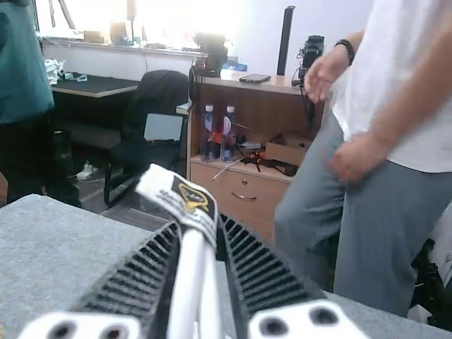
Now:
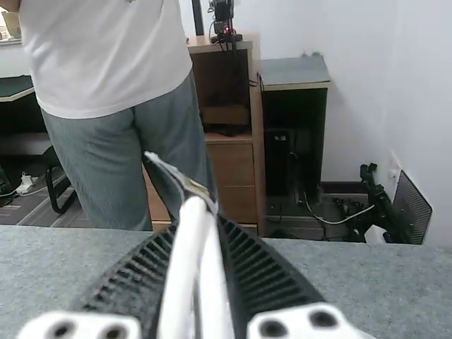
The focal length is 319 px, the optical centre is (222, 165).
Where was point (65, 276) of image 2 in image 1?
hidden
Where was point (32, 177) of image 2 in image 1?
[93, 167]
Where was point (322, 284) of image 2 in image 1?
out of view
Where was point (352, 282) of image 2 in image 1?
out of view
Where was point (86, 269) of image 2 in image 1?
hidden
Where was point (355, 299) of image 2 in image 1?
out of view
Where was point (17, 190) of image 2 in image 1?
[77, 175]
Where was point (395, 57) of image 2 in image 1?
out of view
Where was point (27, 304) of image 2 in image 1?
[80, 287]
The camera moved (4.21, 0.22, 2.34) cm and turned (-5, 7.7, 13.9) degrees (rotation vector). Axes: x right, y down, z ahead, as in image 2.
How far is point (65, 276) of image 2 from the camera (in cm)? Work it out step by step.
Match in image 1: hidden, so can't triangulate
Depth ≈ 49.0 cm
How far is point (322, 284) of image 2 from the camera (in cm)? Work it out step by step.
Match in image 1: out of view, so can't triangulate
Depth ≈ 43.8 cm
